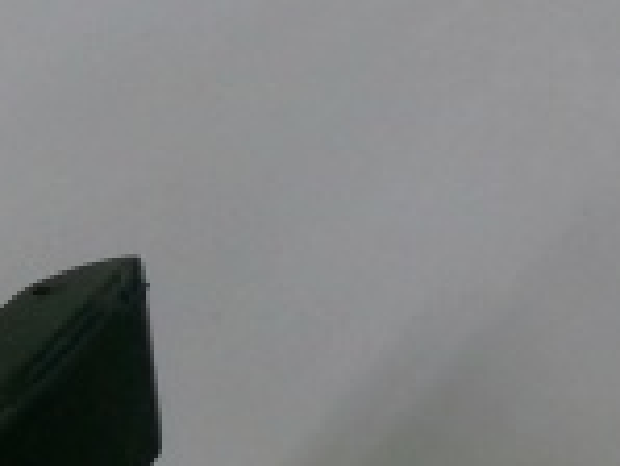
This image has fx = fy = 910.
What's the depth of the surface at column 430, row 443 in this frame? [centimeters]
about 14.5cm

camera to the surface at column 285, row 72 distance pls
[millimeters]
about 187mm

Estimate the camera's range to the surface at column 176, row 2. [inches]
about 7.8in

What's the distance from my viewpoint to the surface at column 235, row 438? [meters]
about 0.148m

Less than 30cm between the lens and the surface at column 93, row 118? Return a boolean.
true

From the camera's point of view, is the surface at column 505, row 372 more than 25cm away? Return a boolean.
false

